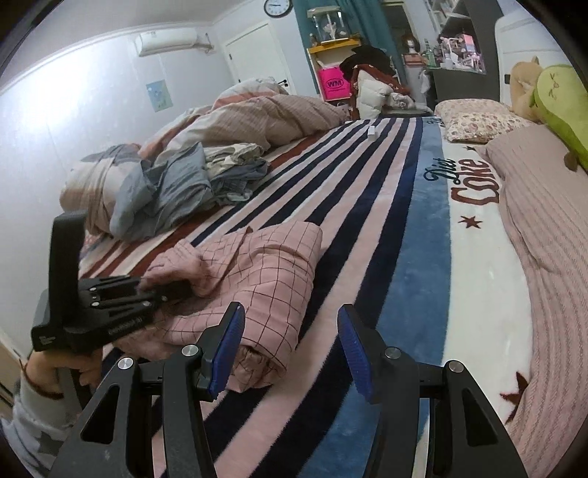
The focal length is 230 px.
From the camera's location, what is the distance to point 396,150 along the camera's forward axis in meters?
0.540

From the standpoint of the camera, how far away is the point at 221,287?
223 mm

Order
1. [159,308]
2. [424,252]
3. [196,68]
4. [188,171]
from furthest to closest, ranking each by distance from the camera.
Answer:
[196,68]
[188,171]
[424,252]
[159,308]

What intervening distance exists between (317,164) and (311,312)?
0.485 metres

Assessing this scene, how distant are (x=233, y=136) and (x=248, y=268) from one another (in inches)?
25.61

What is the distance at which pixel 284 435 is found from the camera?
0.432 ft

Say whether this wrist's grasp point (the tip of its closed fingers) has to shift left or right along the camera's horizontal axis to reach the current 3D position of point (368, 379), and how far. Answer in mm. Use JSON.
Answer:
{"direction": "right", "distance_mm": 26}

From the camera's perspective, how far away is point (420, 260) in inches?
9.16

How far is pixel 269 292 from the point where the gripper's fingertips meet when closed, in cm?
5.5

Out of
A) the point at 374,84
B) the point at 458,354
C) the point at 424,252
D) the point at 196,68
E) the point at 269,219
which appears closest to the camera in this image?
the point at 458,354

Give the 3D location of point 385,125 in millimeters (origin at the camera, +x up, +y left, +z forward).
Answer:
(543, -418, 811)

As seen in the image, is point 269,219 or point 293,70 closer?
point 269,219

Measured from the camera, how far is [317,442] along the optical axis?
0.397 feet

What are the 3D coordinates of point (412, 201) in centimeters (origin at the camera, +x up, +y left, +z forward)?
(8.2, -20.7, 33.1)

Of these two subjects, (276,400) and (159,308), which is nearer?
(276,400)

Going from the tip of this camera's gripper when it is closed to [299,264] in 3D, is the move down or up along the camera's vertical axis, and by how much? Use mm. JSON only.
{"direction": "up", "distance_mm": 24}

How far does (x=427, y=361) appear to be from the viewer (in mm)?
143

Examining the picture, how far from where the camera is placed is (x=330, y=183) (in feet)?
1.545

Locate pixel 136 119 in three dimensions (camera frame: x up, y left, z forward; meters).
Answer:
(1.475, 1.706, 1.793)

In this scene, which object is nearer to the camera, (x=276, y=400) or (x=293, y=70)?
(x=276, y=400)

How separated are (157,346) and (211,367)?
174 mm

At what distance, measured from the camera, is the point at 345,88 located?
2.020 metres

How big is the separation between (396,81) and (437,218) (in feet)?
5.967

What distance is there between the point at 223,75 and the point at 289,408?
3.855 meters

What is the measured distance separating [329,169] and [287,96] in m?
0.506

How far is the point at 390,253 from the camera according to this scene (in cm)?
25.8

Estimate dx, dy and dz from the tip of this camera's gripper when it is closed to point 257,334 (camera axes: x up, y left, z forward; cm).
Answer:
(-2.4, 2.4, 2.6)
